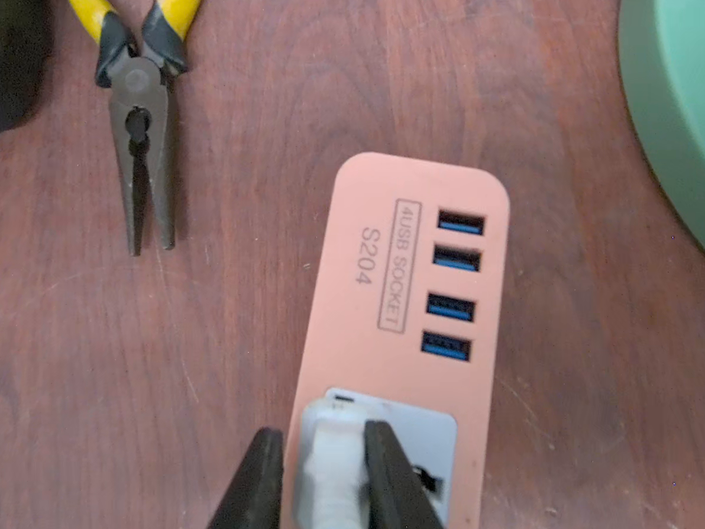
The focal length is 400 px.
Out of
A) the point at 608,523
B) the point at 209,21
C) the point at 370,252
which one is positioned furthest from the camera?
the point at 209,21

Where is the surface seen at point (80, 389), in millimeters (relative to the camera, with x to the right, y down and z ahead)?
(-94, 40, 135)

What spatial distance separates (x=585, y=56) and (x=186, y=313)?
16.8 centimetres

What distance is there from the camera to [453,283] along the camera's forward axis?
0.103 m

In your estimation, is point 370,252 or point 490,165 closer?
point 370,252

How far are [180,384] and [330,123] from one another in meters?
0.101

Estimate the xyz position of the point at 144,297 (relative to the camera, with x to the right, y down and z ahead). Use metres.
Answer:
(-0.074, 0.010, 0.139)

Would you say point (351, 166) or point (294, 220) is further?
point (294, 220)

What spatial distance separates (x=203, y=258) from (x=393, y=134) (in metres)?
0.080

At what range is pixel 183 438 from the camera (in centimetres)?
13.3

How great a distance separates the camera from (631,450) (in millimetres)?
132

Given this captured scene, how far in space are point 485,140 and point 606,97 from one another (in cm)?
4.5

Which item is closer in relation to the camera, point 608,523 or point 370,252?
point 370,252

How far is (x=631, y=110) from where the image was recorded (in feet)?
0.451

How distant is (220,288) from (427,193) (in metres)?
0.078

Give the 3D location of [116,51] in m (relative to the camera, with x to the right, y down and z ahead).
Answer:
(-0.087, -0.073, 0.134)

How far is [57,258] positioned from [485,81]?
0.169 m

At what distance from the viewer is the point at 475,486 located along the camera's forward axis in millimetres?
96

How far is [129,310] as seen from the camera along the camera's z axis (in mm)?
138

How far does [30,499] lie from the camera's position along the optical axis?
5.18 inches

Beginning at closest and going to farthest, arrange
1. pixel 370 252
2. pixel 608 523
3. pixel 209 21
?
pixel 370 252, pixel 608 523, pixel 209 21

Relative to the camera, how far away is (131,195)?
0.134 m

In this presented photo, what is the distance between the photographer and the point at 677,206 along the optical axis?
0.135m
